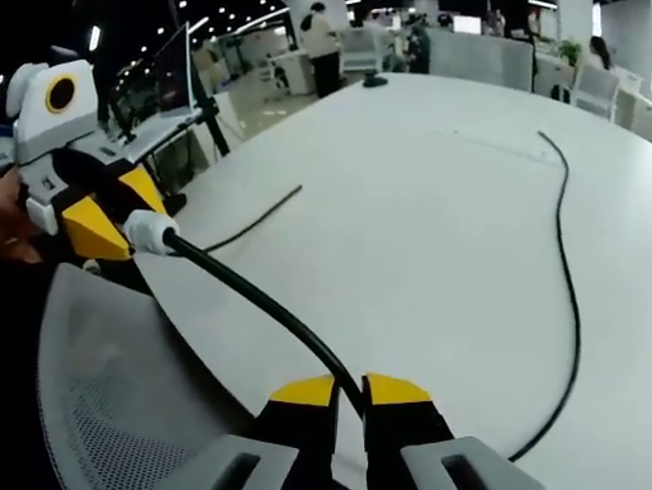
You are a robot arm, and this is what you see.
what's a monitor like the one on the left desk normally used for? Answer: showing a computer's display
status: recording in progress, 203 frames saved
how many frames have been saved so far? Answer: 203 frames have been saved.
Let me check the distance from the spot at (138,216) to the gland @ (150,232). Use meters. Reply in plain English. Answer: The distance is about 0.017 m.
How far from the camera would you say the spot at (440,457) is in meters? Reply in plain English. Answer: 0.043 m, roughly.
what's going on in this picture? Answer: two grippers with yellow tips are handling a black cable with a pale fitting over a white table in a busy office.
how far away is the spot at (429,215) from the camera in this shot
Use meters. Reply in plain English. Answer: It's 0.339 m away.
